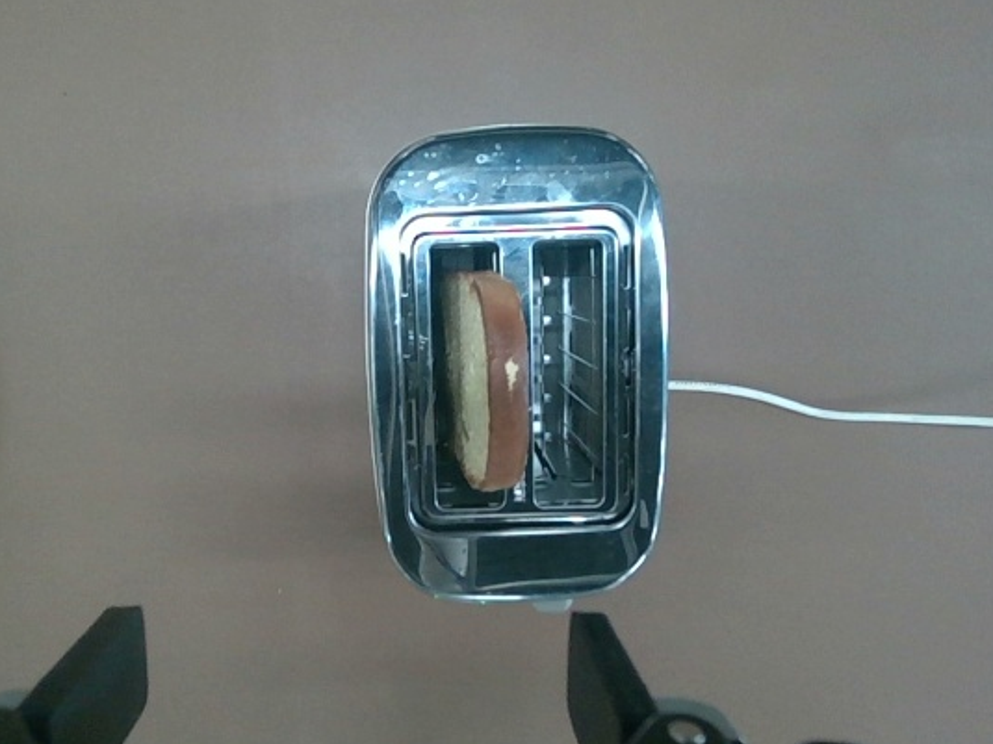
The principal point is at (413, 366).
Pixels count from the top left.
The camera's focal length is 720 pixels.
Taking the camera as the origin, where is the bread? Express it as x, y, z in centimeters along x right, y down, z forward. 3.3, 0.2, 31.7
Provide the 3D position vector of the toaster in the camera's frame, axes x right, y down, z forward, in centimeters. 6.8, -7.9, 35.5
